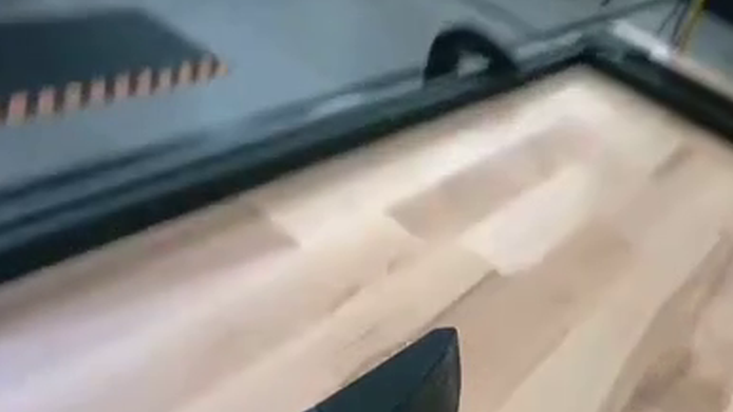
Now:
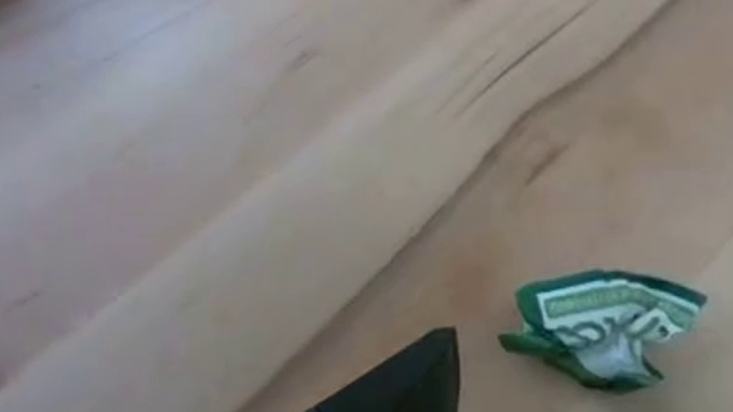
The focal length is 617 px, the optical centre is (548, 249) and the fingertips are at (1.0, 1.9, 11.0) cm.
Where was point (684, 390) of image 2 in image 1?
out of view
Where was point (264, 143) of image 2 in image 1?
[201, 379]
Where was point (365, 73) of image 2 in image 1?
[268, 344]
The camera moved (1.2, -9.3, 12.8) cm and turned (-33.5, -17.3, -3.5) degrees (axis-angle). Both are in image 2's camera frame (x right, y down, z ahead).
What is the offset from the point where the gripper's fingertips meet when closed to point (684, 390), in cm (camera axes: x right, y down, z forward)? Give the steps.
Match in image 1: out of view, so can't triangulate
Depth: about 15.7 cm
Right of the camera = (x - centre x) * depth / focal length = (684 - 548) * 15.7 / 617 = 3.5 cm
Down from the camera = (y - centre y) * depth / focal length = (390 - 249) * 15.7 / 617 = 3.6 cm
Offset = (right, down, depth) - fingertips = (3.5, 3.6, 15.7) - (1.0, 1.9, 11.0) = (2.5, 1.7, 4.7) cm
If I closed now, would that point be between the fingertips? no
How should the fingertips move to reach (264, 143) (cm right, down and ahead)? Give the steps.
Match in image 1: (201, 379)
Lens distortion: small
With the camera's turn undone = (201, 379) rotated by (33.5, 17.3, 3.5) degrees = (412, -7)
Disparity in y = -7 - 143 = -150 px
Pixels from centre = -7 - 249 = -256 px
Depth = (focal length * move down - pixels from centre * move ahead) / disparity = (617 * (-9.3) - (-256) * 12.8) / (-150) = (-5738.1 - (-3276.8)) / (-150) = -2461.3 / (-150) = 16.4 cm
Right of the camera = (x - centre x) * depth / focal length = (264 - 548) * 16.4 / 617 = -7.5 cm
Down from the camera = (y - centre y) * depth / focal length = (143 - 249) * 16.4 / 617 = -2.8 cm
Offset = (right, down, depth) - fingertips = (-7.5, -2.8, 16.4) - (1.0, 1.9, 11.0) = (-8.5, -4.7, 5.4) cm
If I closed now, would that point be between the fingertips? no
